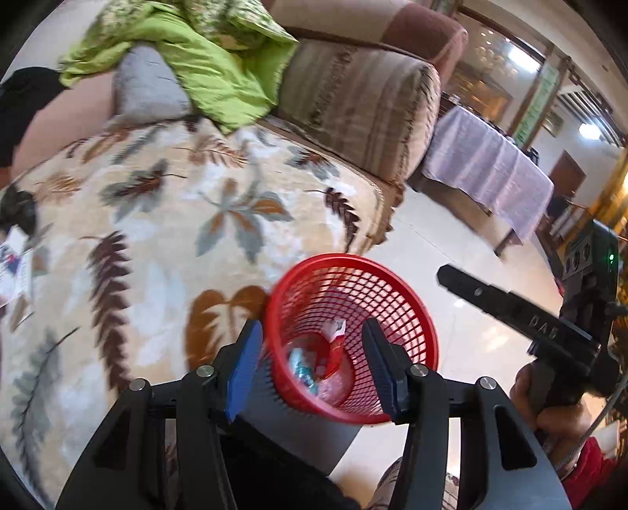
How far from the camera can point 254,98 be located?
561mm

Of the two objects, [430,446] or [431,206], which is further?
[431,206]

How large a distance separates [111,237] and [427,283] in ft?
3.72

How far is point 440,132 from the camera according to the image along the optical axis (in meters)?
1.34

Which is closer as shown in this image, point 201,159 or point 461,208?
point 201,159

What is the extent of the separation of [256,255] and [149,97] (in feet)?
1.77

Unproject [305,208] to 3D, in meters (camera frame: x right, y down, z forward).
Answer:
(-0.012, -0.083, 0.372)

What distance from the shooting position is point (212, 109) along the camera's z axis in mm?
492

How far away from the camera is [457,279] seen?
0.16 m

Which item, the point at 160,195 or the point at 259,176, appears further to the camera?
the point at 259,176

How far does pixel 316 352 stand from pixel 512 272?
1.90 metres

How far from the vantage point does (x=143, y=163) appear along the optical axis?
0.35 metres

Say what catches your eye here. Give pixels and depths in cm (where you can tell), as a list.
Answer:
- red basket [408, 290]: 30.7 cm
- red-and-white wrapper [334, 334]

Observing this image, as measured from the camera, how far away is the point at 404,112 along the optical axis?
428 millimetres

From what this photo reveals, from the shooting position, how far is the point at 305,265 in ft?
0.91

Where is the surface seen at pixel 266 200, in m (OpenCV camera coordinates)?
(-0.069, -0.091, 0.348)

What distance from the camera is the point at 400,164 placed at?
50.1 cm

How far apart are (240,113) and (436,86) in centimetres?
49.2
